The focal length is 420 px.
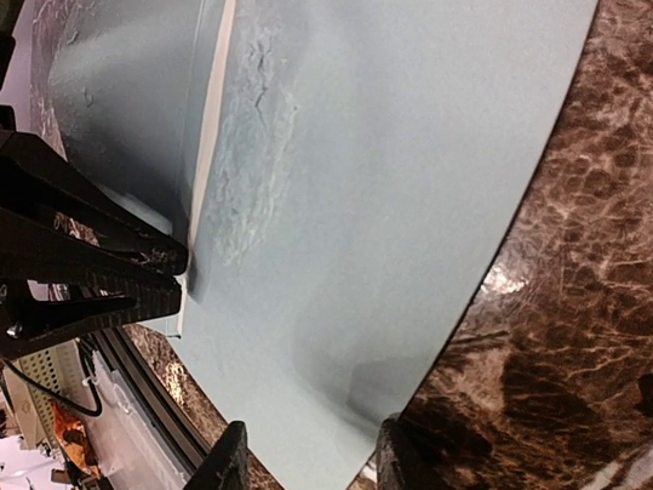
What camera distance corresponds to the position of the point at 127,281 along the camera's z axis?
119 millimetres

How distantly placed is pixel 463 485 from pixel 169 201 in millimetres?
135

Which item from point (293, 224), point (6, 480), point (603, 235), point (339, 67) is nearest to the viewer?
point (603, 235)

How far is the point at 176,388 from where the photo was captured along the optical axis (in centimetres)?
19.4

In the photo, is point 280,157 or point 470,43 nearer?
point 470,43

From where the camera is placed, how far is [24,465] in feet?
8.280

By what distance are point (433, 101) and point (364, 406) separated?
0.238 feet

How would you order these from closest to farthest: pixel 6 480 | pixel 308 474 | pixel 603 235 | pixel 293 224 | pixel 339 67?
pixel 603 235 → pixel 339 67 → pixel 293 224 → pixel 308 474 → pixel 6 480

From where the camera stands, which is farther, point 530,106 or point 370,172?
point 370,172

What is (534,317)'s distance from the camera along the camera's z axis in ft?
0.217

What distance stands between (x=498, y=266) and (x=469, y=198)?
0.013m

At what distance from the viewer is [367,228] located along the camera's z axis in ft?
0.284

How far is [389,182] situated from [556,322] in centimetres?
4.1

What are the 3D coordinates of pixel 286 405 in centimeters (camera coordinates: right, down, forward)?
(-1.2, 5.0, 12.2)

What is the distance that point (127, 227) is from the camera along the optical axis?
5.03 inches

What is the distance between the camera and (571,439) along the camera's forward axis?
6.4cm

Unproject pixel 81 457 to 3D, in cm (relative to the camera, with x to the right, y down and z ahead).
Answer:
(-42.9, 38.4, 58.4)

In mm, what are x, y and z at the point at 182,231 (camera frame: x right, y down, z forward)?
(-53, -5, 145)

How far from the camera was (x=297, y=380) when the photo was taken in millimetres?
115

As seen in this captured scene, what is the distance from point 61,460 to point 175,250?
145.86 inches

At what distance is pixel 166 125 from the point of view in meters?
0.140

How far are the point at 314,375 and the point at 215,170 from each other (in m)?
0.067

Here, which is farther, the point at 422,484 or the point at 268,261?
the point at 268,261
